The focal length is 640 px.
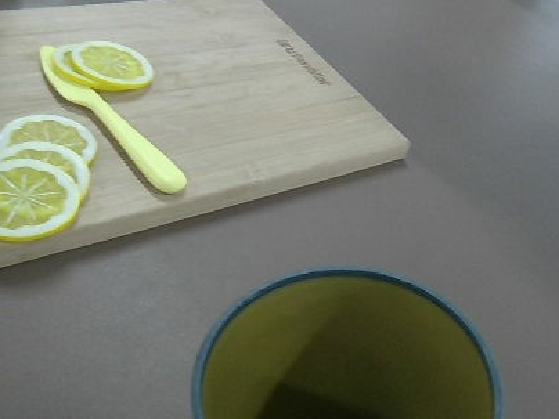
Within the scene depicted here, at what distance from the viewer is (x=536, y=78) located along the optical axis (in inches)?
26.76

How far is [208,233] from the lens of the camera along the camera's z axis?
409 mm

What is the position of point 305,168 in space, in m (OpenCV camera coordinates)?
(0.018, -0.029, 0.454)

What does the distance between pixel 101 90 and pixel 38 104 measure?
0.145ft

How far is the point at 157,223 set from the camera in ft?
1.307

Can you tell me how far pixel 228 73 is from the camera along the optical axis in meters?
0.518

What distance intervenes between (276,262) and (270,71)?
0.198 metres

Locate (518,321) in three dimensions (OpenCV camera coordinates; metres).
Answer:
(0.156, 0.073, 0.412)

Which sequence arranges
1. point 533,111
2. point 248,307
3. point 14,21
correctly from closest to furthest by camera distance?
point 248,307 < point 14,21 < point 533,111

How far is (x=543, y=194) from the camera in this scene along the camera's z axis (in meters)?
0.526

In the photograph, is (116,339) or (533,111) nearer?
(116,339)

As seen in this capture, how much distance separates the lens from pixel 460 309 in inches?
16.09

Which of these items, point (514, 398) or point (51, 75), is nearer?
point (514, 398)

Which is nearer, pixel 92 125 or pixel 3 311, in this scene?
pixel 3 311

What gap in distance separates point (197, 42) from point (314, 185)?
17.0 cm

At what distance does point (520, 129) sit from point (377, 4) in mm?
227

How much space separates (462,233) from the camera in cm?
46.6

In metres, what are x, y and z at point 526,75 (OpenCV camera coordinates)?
(0.261, -0.142, 0.680)

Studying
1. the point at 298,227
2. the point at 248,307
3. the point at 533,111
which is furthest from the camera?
the point at 533,111

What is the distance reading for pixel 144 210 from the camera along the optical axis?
387 millimetres

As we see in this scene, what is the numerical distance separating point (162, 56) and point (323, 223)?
0.630ft

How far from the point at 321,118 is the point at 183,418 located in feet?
0.884

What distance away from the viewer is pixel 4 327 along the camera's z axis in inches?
12.93
